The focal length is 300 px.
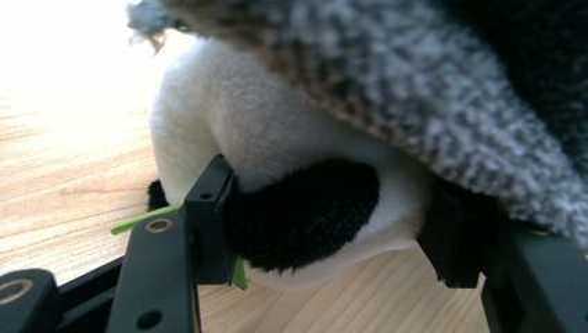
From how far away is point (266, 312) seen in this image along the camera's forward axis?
0.147 metres

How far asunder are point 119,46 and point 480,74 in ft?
0.783

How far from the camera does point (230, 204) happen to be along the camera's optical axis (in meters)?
0.084

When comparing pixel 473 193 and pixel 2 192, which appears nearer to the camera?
pixel 473 193

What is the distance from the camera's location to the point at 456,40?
6.1 centimetres

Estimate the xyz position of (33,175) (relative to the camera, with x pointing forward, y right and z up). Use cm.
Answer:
(14.2, -12.4, -0.4)

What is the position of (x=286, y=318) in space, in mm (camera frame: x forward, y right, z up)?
(149, -4, -75)

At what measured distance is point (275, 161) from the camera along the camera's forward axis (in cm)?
8.5

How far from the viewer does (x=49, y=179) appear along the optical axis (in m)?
0.144

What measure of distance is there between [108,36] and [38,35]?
41 mm

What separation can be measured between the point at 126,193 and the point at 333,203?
4.78 inches

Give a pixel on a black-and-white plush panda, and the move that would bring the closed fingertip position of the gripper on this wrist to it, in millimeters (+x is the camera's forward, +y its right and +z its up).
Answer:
(278, 131), offset (-17, -15, 19)

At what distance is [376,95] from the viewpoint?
6.0 centimetres

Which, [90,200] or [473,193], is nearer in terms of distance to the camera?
[473,193]

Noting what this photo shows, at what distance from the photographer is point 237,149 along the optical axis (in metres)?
0.087

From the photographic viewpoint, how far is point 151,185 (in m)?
0.163

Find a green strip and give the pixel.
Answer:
[126, 224]

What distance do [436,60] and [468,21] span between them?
0.011 meters

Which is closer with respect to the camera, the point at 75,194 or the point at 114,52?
the point at 75,194
